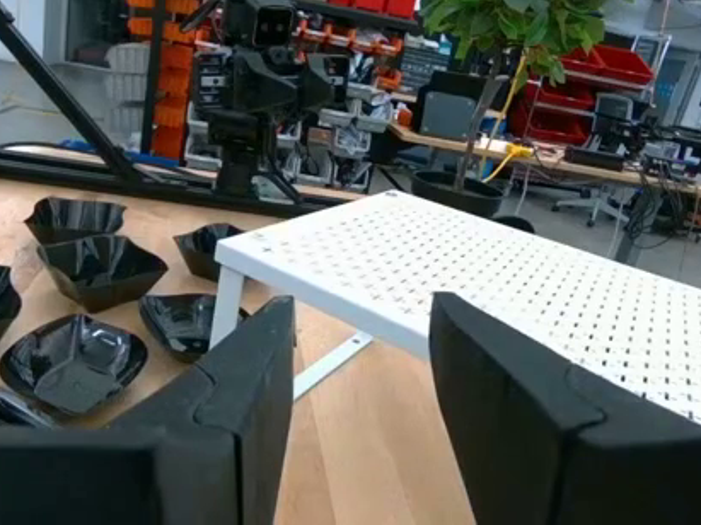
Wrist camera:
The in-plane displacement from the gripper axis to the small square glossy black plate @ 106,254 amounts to 7.6 inches to the left and 5.9 inches down.
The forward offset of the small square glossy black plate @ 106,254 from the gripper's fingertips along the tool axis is 14.3 inches.
